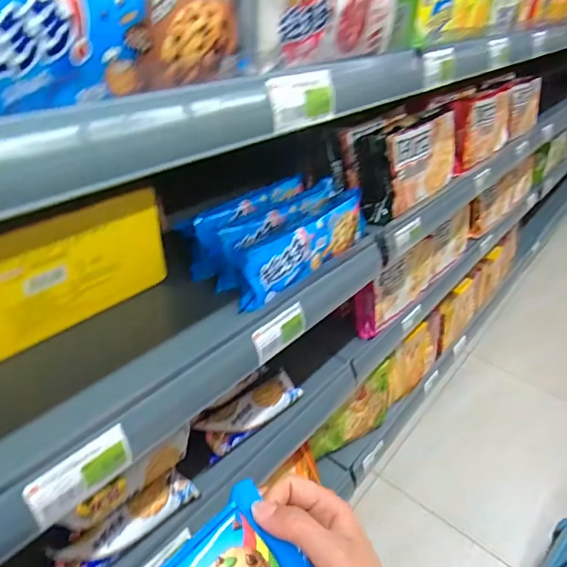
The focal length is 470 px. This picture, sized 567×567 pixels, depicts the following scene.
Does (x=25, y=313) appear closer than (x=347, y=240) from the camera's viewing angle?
Yes

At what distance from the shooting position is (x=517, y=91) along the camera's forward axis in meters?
0.971

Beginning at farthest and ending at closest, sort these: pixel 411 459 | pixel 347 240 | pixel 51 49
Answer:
pixel 411 459
pixel 347 240
pixel 51 49

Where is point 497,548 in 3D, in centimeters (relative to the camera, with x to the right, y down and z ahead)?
(45.1, 55.6, 99.8)

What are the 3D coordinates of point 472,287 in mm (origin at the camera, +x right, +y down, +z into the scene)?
(483, 10, 1214)

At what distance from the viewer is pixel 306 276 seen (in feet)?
1.840

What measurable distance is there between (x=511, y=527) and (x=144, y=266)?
975 mm

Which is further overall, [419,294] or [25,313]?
[419,294]

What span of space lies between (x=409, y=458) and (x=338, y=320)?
0.509 meters

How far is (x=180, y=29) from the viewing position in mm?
294

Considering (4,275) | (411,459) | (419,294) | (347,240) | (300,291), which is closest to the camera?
(4,275)

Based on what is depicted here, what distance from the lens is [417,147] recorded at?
0.678 meters

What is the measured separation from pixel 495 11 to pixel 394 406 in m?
0.733

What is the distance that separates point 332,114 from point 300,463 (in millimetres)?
612

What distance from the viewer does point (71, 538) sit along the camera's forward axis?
49.7 cm

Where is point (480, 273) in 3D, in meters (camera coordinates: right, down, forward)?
(0.516, -0.025, 1.241)

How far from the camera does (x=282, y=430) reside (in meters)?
0.690

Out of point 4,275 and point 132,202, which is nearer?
point 4,275

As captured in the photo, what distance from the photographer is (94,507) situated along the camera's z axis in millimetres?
508

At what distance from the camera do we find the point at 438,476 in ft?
3.729

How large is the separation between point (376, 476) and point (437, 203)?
2.123 feet

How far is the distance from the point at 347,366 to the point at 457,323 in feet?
1.672

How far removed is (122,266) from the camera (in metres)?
0.497
